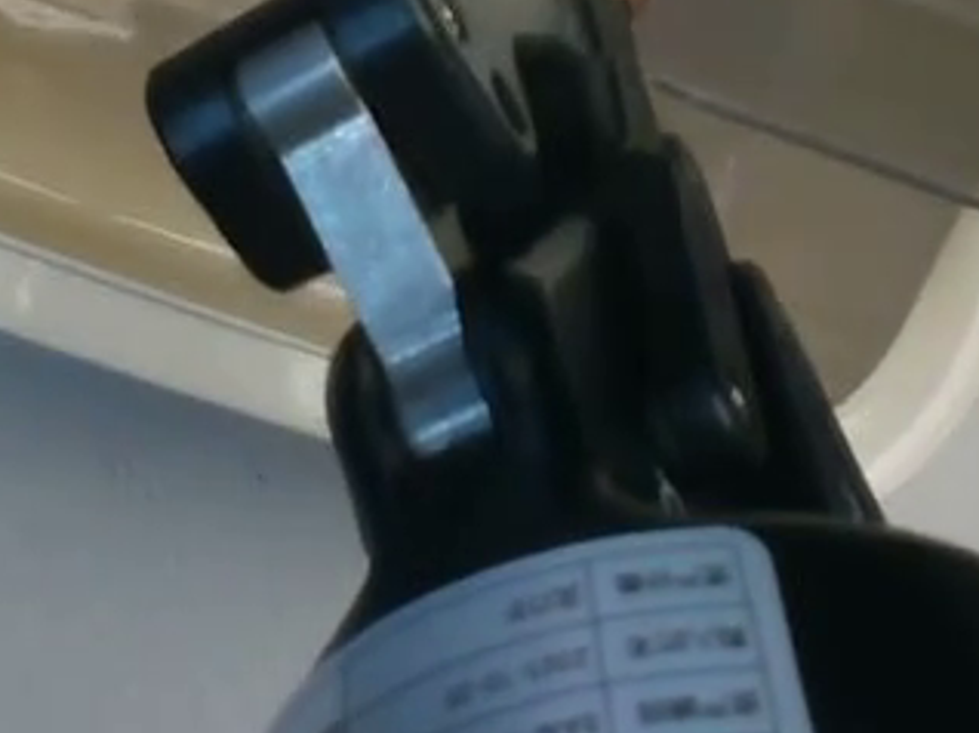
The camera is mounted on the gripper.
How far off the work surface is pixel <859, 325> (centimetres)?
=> 13.3 cm.
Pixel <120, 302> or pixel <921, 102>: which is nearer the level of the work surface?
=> Pixel <120, 302>.
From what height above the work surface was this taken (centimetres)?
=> 53.8 cm.
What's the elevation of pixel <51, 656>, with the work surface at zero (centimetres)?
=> 0.0 cm.
